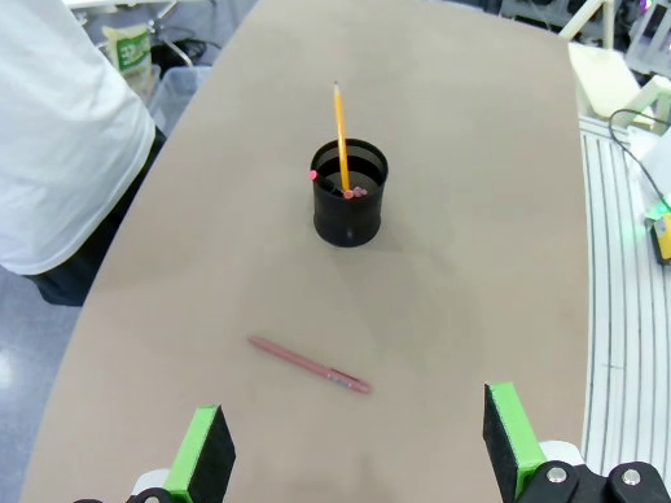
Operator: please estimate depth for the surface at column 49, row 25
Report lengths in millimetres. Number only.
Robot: 494
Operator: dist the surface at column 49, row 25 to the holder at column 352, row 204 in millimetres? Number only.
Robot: 473
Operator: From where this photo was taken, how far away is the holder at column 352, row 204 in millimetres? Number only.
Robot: 485
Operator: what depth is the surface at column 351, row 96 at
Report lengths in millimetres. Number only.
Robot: 685
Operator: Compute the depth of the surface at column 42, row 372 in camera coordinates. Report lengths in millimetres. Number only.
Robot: 1405
